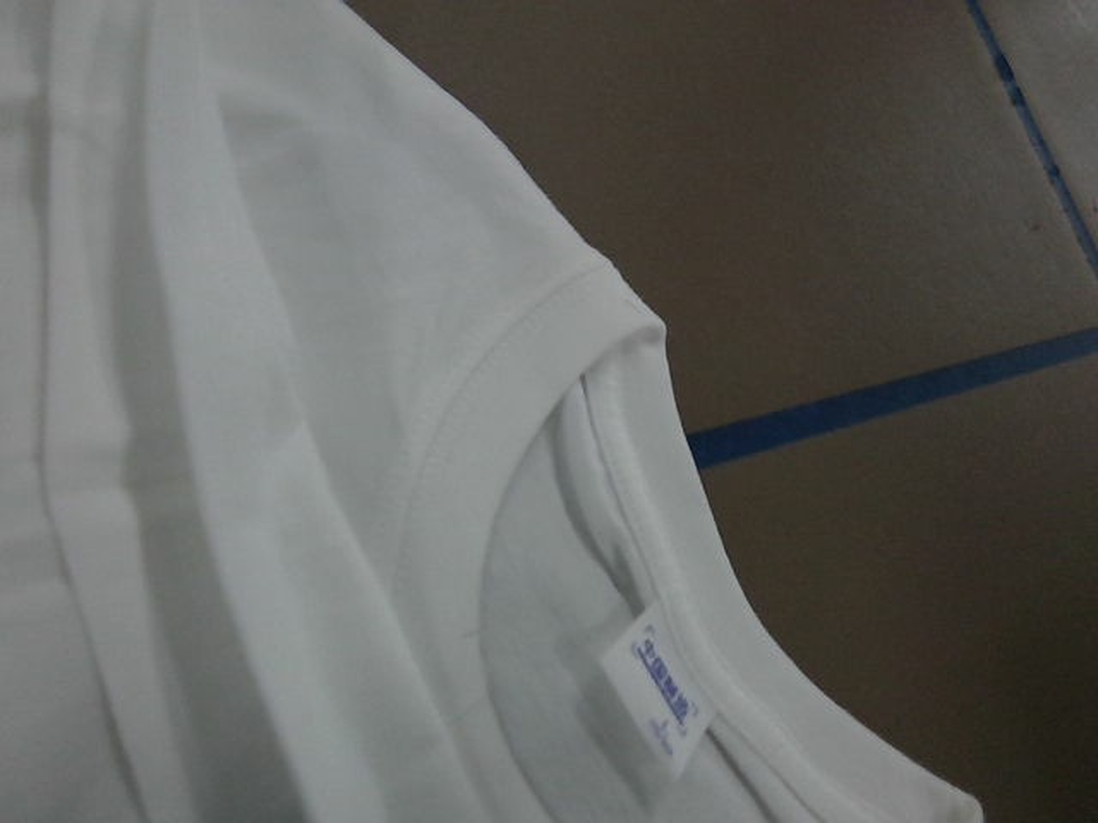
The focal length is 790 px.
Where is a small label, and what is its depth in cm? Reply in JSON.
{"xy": [668, 681], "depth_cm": 18.4}
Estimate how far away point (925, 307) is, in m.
0.28
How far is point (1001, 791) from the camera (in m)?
0.22
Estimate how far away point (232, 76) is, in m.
0.18
